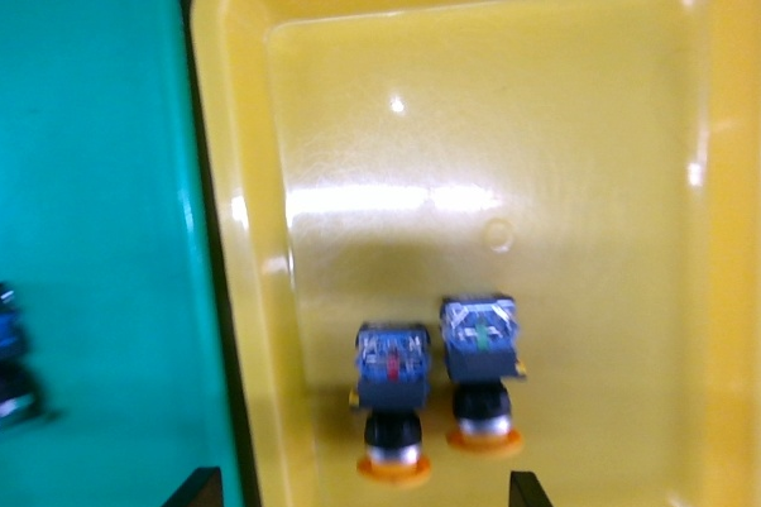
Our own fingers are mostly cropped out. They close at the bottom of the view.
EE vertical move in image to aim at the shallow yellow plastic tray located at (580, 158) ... up
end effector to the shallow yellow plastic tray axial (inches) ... 4
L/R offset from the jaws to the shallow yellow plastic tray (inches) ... right: 4
